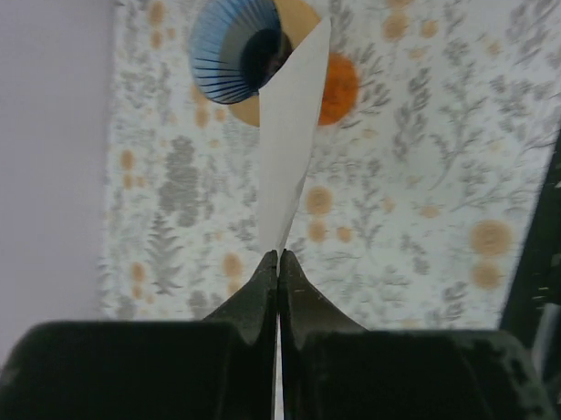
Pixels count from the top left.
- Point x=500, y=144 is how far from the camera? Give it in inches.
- It's roughly 14.1 inches from the lens.
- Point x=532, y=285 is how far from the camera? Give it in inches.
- It's roughly 14.0 inches from the lens.
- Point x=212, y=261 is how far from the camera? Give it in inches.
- It's roughly 22.9 inches from the lens.
